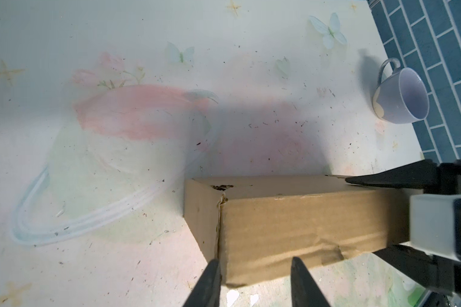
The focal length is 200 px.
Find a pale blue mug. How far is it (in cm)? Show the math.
Position in the image: (400, 102)
Endpoints: (396, 123), (409, 68)
Apparent size = √((409 - 396)² + (123 - 68)²) = 57 px
Physical size ≈ 12.5 cm
Distance = focal length · physical size / apparent size = 200 · 12.5 / 57 = 43.9 cm
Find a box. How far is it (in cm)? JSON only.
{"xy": [258, 221], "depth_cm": 14.0}
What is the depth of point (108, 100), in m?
0.27
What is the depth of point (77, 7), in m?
0.27
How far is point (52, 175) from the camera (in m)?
0.23
